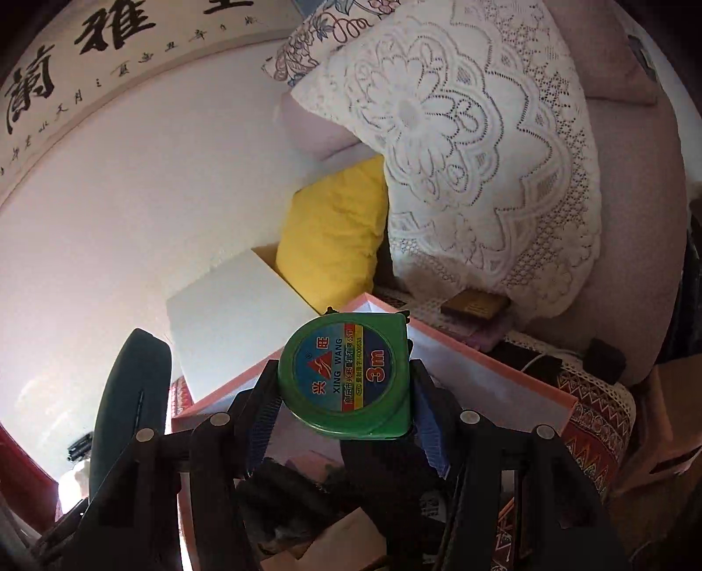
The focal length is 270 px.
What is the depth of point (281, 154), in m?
0.743
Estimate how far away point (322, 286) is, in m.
0.552
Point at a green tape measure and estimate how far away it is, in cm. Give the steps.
Position in the image: (345, 365)
Edges: (278, 375), (409, 375)
Span in the image = 409 - 278 = 131 px
Physical span: about 5.3 cm
Depth = focal length * physical span / span in the image = 270 * 5.3 / 131 = 10.9 cm
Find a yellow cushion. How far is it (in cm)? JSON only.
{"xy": [334, 222], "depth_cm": 55.1}
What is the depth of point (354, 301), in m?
0.400
